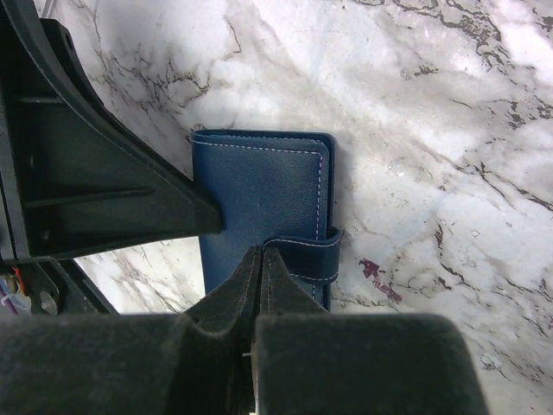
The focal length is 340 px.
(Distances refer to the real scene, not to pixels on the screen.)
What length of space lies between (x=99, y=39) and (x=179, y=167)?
94mm

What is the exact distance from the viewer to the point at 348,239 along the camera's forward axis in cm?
15.9

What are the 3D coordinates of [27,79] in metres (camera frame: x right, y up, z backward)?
(-0.098, 0.050, -0.129)

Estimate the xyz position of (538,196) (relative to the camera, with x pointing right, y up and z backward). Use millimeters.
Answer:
(90, 5, -116)

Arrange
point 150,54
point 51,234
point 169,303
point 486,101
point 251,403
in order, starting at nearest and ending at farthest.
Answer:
point 251,403 → point 486,101 → point 51,234 → point 150,54 → point 169,303

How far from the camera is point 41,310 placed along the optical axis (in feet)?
1.239

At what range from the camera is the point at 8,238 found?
0.129 meters

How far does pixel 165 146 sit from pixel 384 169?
0.429 ft

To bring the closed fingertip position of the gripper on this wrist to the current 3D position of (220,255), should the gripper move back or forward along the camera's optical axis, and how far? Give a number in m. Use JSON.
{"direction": "forward", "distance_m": 0.029}

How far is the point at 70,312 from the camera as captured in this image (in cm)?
35.1

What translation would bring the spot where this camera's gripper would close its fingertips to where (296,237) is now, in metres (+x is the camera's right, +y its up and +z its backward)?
(0.014, 0.007, -0.003)

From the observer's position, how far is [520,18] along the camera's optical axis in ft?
0.345

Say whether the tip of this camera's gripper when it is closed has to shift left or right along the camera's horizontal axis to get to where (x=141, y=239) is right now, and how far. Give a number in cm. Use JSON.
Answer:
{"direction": "left", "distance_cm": 5.8}

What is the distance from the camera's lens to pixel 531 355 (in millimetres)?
133

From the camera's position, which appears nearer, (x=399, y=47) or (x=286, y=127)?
(x=399, y=47)

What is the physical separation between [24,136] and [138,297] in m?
0.174

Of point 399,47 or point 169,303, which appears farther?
point 169,303

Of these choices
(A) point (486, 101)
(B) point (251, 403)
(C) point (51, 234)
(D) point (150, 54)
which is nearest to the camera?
(B) point (251, 403)

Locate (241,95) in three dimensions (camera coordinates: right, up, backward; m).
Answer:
(-0.019, 0.056, -0.166)

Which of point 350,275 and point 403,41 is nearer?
point 403,41

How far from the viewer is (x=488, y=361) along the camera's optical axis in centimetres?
14.2

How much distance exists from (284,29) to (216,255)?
11.3 cm

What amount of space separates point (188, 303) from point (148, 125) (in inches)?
4.85

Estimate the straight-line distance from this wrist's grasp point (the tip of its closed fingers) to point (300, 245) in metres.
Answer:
0.016

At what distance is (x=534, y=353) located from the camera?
0.433 ft

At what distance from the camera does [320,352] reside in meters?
0.031

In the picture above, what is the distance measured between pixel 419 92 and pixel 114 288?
0.911 feet
